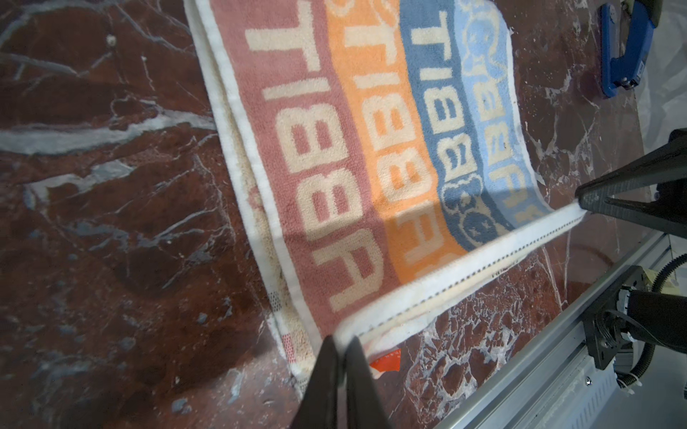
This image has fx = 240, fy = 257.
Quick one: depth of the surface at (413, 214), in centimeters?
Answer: 17.6cm.
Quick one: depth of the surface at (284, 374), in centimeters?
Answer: 13.9cm.
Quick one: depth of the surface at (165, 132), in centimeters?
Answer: 12.0cm.
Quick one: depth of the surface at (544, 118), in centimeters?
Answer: 29.3cm.
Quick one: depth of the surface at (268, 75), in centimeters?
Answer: 13.7cm.
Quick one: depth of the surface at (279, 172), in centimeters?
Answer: 13.8cm.
